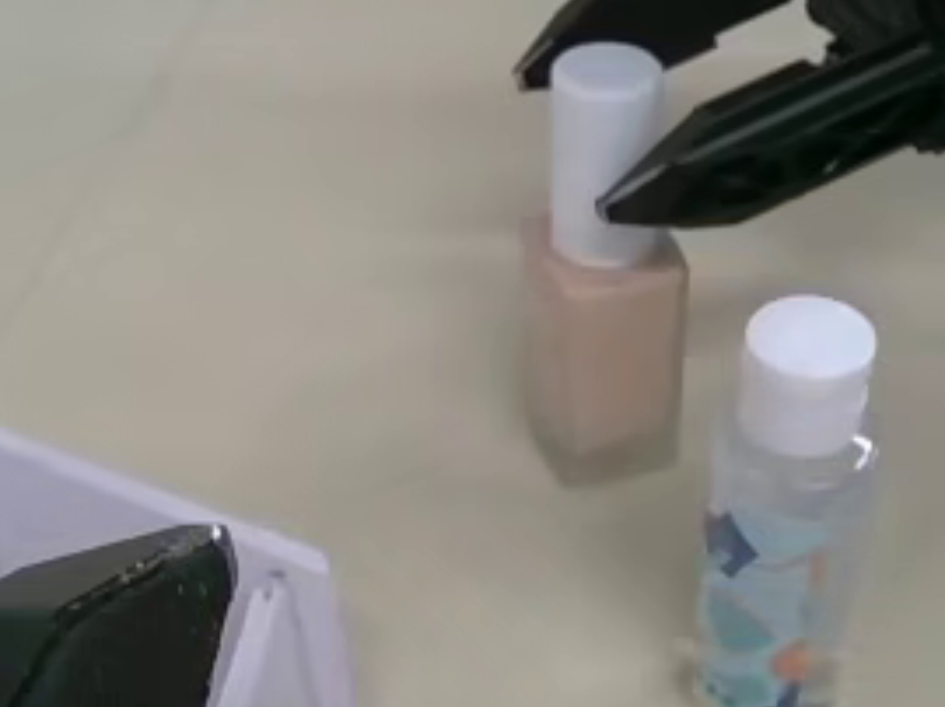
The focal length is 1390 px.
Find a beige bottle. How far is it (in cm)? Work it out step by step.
Location: (607, 285)
Opposite edges: (526, 262), (680, 262)
Size in pixels = 680 − 526 = 154 px
Actual size ≈ 3.5 cm
Distance = focal length × actual size ÷ size in pixels = 1390 × 3.5 ÷ 154 = 31.6 cm
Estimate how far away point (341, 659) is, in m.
0.258
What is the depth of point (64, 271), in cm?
42.4
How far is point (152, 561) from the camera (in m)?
0.088
